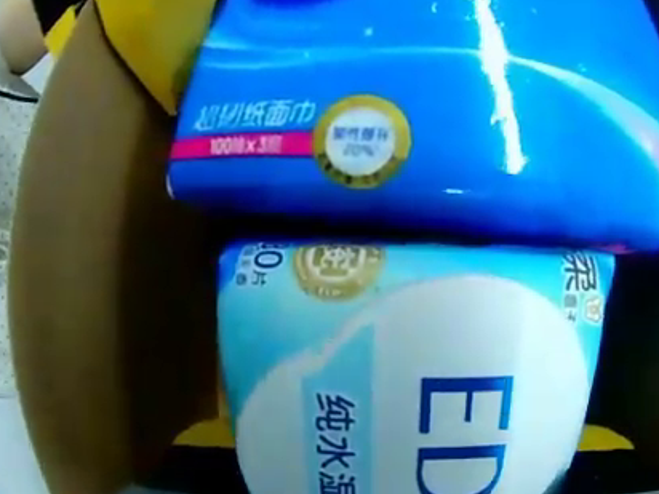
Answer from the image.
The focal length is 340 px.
- pixel [455, 294] z distance from camera: 5.7 centimetres
- pixel [627, 122] z distance from camera: 5.1 centimetres
- pixel [314, 112] z distance from camera: 6.5 centimetres
